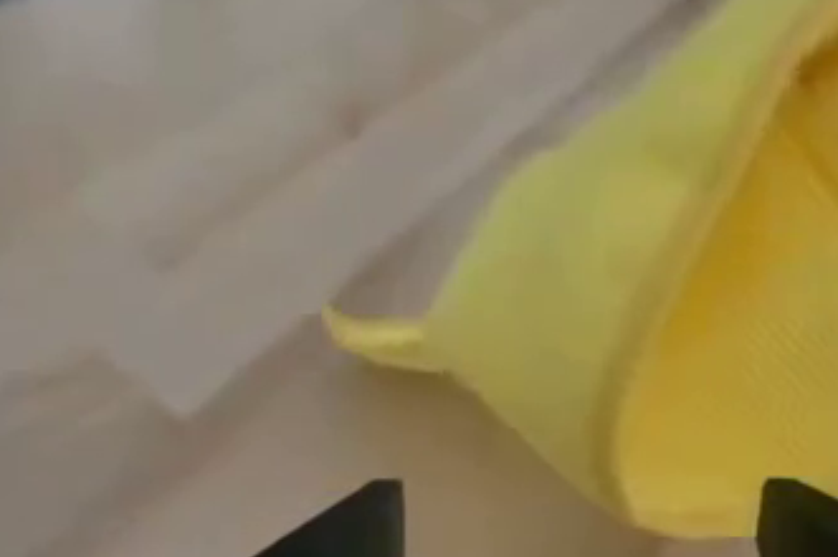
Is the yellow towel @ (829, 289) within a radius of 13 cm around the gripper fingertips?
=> yes
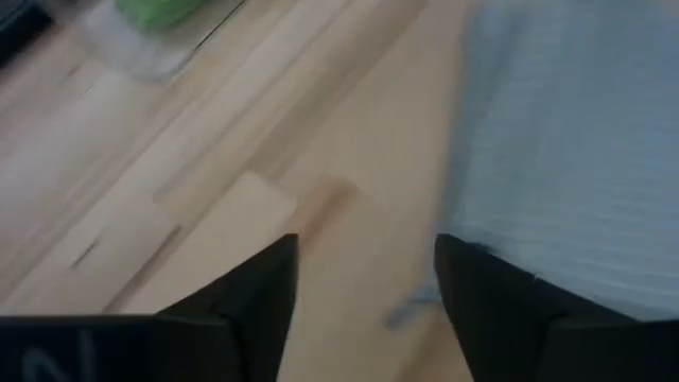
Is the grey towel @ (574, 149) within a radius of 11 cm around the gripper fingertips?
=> no
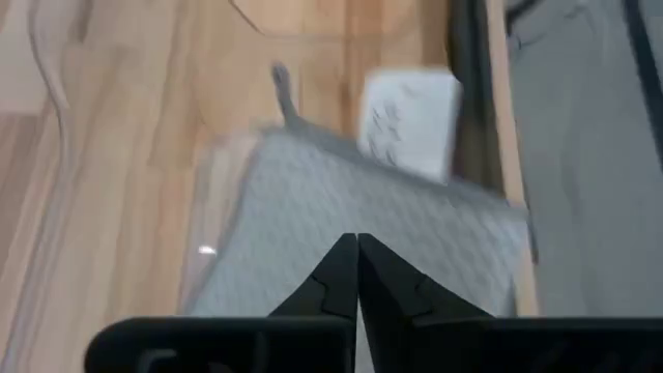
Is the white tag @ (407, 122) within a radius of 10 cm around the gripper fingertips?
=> yes
